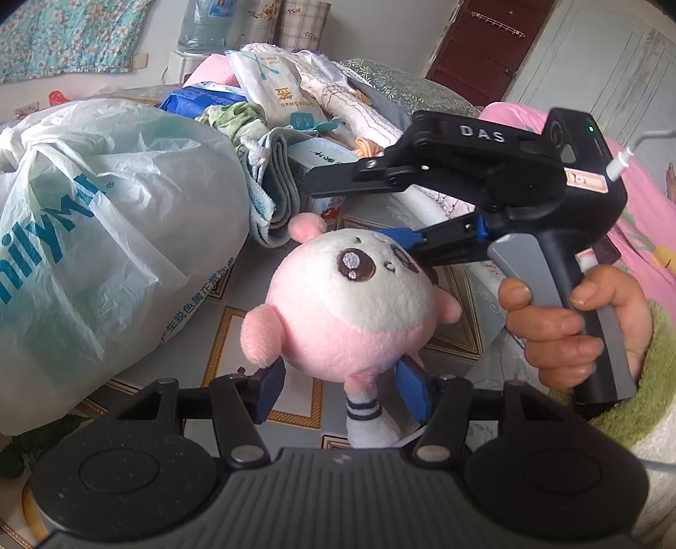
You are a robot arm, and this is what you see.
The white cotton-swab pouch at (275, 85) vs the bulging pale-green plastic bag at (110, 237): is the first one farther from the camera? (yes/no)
yes
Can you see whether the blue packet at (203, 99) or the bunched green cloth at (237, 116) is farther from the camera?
the blue packet
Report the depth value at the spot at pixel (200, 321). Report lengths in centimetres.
17.5cm
